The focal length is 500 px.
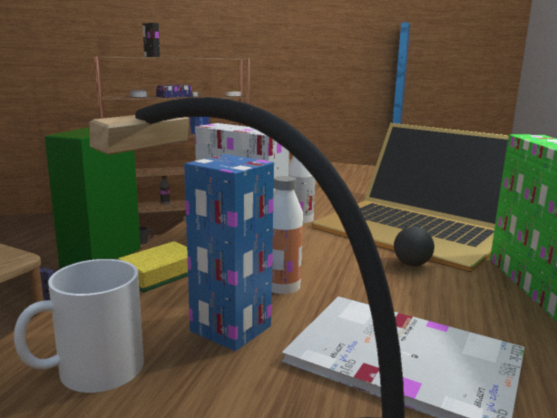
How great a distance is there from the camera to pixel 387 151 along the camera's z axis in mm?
1125

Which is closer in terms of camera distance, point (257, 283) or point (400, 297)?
point (257, 283)

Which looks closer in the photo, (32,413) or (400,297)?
(32,413)

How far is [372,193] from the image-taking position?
3.659ft

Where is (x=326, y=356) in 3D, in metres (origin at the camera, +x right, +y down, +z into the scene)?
(0.051, 0.159, 0.537)

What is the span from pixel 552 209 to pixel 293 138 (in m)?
0.473

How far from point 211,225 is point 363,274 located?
24.4 cm

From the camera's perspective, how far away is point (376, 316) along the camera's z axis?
13.08 inches

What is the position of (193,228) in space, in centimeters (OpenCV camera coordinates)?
(-9.5, 2.1, 55.5)

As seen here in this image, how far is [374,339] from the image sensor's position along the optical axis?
0.572 metres

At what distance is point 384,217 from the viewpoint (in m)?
1.004

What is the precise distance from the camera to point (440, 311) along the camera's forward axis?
66.4 centimetres

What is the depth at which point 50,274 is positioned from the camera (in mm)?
1859

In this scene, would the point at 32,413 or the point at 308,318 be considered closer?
the point at 32,413

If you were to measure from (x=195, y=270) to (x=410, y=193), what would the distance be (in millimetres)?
632

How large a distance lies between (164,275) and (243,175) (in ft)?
0.890

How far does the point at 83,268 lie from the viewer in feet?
1.741
